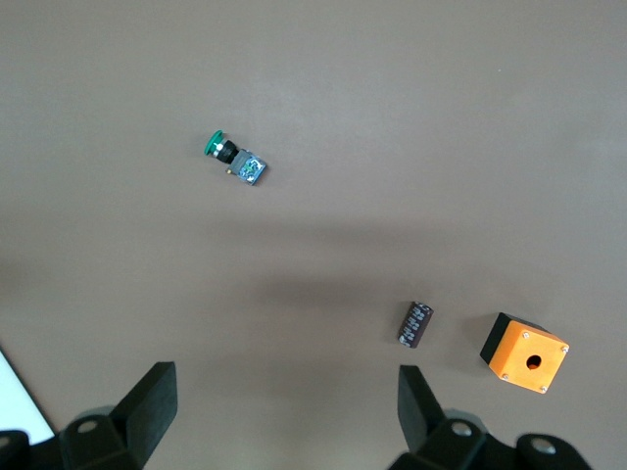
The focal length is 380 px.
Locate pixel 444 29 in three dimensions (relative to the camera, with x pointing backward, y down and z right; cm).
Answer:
(-48.5, -26.7, 16.6)

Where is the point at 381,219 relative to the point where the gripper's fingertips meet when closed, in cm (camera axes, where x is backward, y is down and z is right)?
(-36.9, -8.3, 10.3)

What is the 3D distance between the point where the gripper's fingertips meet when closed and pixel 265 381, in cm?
45.1

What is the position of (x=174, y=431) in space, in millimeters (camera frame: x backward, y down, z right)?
(-595, 308, -223)

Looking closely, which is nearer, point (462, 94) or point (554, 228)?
point (462, 94)

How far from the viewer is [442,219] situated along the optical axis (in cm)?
53.3

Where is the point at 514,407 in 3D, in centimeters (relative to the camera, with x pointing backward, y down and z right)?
(-59.3, 27.1, 31.4)

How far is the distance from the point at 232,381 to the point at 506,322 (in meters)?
0.414

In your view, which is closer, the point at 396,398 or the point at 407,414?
the point at 407,414

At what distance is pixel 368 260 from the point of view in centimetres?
54.4

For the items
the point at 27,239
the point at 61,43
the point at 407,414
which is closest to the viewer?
the point at 407,414

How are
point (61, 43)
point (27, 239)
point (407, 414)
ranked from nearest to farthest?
point (407, 414) < point (61, 43) < point (27, 239)

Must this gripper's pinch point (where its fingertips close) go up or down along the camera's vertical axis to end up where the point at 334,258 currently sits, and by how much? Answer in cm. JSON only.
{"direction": "up", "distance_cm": 2.9}

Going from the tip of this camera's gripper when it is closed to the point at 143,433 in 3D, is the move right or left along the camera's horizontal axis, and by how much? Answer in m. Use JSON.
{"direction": "left", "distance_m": 0.045}

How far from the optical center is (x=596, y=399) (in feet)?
1.941

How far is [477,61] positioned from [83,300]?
643mm

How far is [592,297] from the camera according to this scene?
1.831ft

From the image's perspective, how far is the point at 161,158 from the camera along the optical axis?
51.4 cm

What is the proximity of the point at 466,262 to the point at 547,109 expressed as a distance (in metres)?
0.233

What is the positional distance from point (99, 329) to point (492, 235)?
1.940ft

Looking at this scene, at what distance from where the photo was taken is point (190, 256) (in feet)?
1.772

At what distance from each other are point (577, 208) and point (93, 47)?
2.265ft

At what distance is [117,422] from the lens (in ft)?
0.377

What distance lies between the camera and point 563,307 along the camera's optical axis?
56.1cm

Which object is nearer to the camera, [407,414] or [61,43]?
[407,414]

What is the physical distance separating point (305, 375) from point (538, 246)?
393 millimetres

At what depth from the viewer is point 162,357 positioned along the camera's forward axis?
57.0 cm
